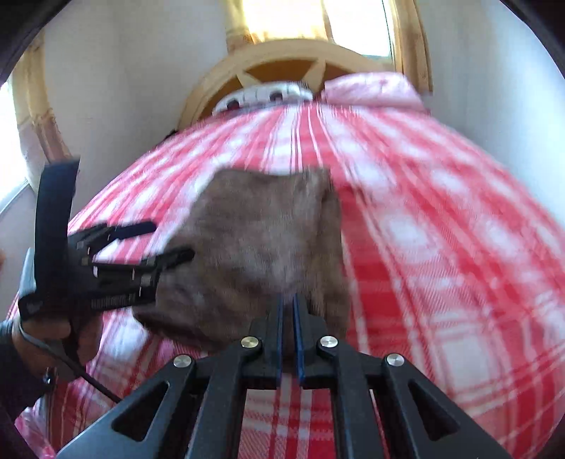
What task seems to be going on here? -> Folding a cloth or garment
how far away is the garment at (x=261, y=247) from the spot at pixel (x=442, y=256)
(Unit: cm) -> 19.3 centimetres
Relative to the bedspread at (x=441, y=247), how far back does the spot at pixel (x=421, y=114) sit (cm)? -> 63.2 centimetres
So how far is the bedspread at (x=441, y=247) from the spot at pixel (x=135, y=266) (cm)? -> 29.7 centimetres
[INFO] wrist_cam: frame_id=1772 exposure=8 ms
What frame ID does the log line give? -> 1772
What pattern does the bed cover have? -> It has red and white stripes.
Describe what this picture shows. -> A grey-brown piece of cloth lies partly folded on a bed with a red and white cover, with a black gripper in front and another held by a hand on the left.
